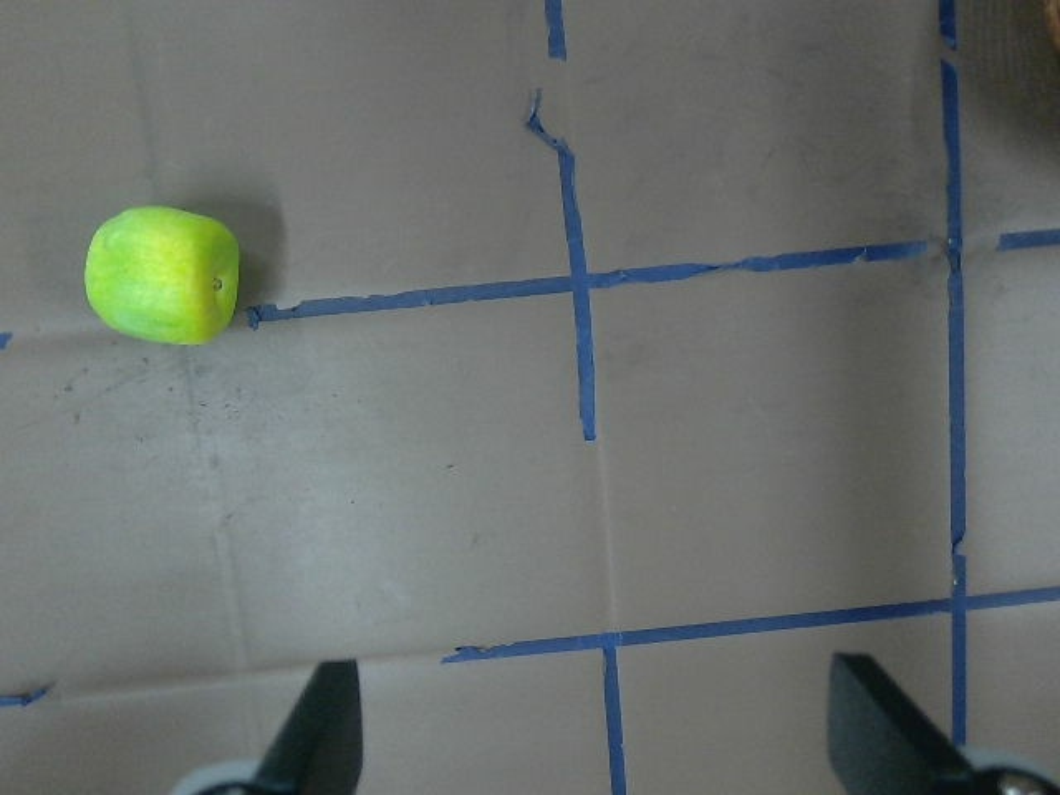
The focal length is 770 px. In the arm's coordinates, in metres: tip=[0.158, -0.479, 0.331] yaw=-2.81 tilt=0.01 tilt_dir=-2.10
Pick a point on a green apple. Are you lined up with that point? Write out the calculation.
Green apple: at (163, 264)
Going straight down, the gripper lands at: (549, 443)
Gap right in the image ~ -0.205 m
Gap up in the image ~ 0.111 m
Image right, in the arm's axes = (cos(yaw), sin(yaw)) = (cos(-2.81), sin(-2.81)) = (-0.946, -0.326)
Image up, in the arm's axes = (-sin(yaw), cos(yaw)) = (0.326, -0.946)
Move = gap right * image right + gap up * image up = -0.205 * (-0.946, -0.326) + 0.111 * (0.326, -0.946) = (0.230, -0.038) m
Goal = tip + move = (0.158, -0.479) + (0.230, -0.038) = (0.388, -0.517) m
Distance to move = sqrt(0.230**2 + (-0.038)**2) = 0.233 m
Lined up (within 0.02 m)? 0.233 >= 0.02, so no
